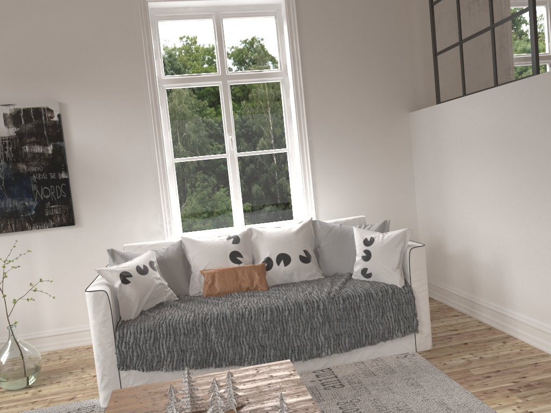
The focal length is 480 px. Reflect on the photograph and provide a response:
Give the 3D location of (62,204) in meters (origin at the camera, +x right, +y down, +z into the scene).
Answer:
(-1.56, -0.01, 3.49)

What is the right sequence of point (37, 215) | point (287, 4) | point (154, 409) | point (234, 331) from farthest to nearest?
point (287, 4) → point (37, 215) → point (234, 331) → point (154, 409)

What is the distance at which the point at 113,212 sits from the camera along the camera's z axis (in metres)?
3.59

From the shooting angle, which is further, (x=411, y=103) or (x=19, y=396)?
(x=411, y=103)

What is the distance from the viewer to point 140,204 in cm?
363

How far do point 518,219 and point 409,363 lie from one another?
42.0 inches

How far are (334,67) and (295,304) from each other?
2068mm

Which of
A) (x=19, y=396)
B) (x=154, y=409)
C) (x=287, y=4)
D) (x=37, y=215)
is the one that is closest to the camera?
(x=154, y=409)

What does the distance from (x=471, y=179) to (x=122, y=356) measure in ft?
8.05

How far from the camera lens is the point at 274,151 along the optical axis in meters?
3.99

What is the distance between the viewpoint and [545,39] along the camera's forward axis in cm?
443

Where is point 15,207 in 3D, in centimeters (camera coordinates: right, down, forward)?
(-187, 1, 343)

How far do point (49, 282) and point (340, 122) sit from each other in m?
2.55

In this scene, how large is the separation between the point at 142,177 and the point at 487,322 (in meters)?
2.66

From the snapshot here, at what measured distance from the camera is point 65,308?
357cm

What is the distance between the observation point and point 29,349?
9.59 feet

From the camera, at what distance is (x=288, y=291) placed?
2.88m

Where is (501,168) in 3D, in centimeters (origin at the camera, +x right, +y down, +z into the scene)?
(138, -23, 291)

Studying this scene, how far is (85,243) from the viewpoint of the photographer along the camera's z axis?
11.7 feet

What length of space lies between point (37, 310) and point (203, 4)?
2.65m

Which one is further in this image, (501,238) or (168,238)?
(168,238)

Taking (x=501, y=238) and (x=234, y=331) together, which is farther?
(x=501, y=238)

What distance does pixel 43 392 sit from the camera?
2807mm
